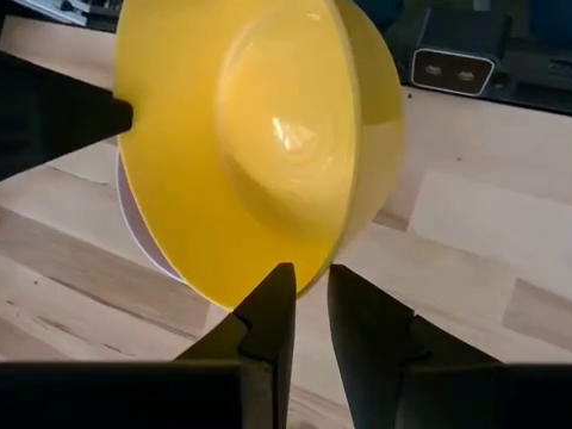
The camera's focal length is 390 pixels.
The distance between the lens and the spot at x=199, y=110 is 17.0 centimeters.
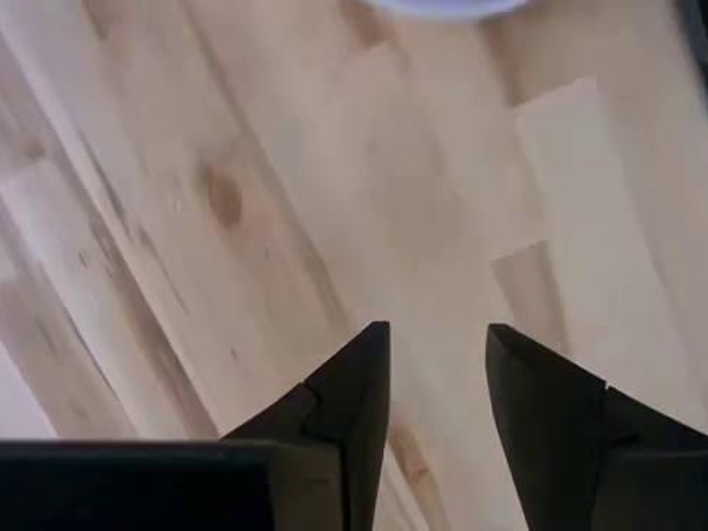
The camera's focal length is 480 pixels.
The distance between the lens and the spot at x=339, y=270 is 26.4 centimeters.
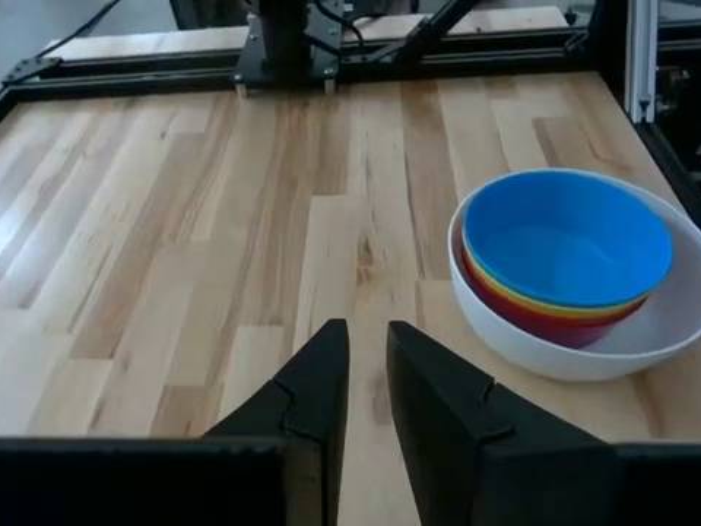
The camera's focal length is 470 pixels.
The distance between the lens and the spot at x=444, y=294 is 36.5 centimeters.
